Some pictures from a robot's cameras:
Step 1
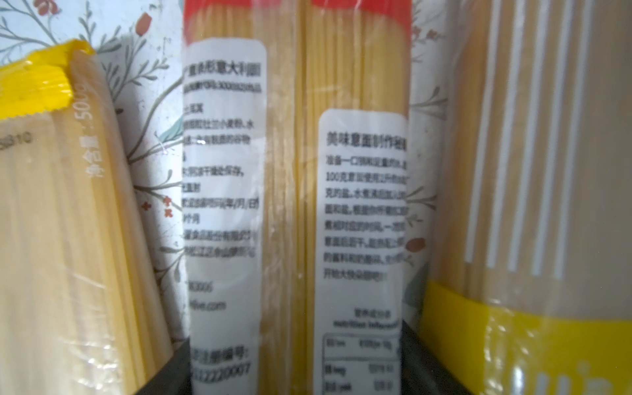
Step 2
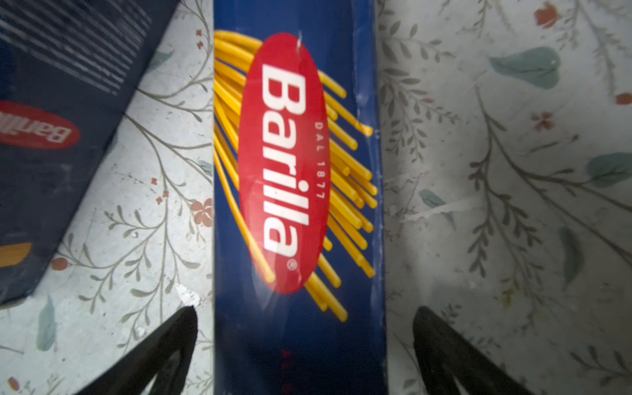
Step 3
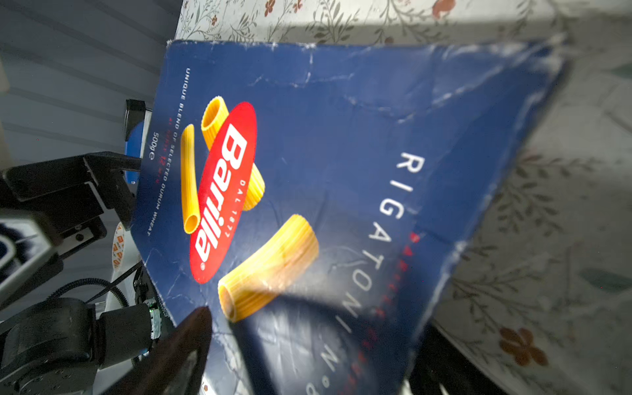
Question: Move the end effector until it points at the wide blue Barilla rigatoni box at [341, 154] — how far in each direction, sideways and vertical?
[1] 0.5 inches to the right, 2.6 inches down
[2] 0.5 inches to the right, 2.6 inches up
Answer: 2

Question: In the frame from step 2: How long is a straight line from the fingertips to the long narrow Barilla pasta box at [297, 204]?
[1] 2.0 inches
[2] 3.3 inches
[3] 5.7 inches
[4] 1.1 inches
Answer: 1

